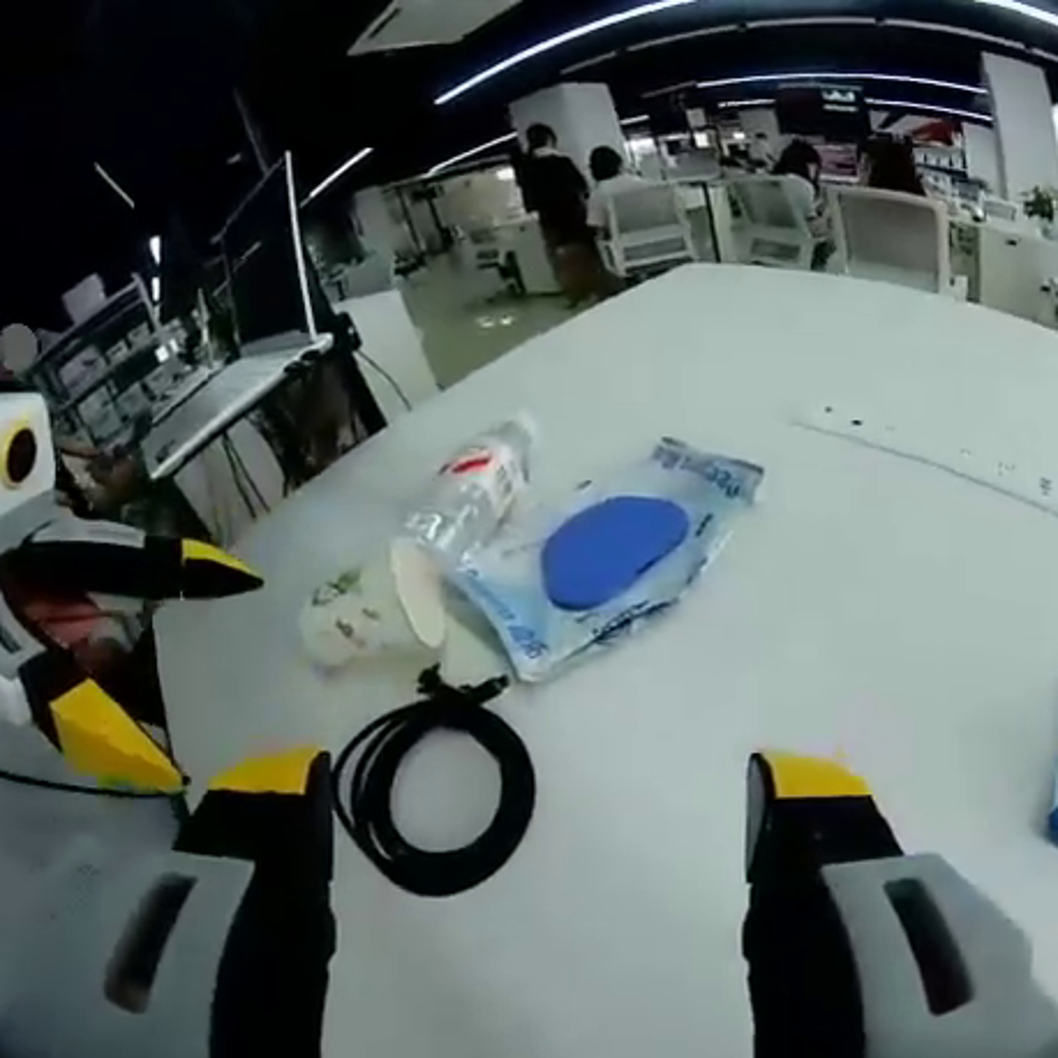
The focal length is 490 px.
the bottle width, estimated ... 2.2 inches
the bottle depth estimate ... 13.7 inches
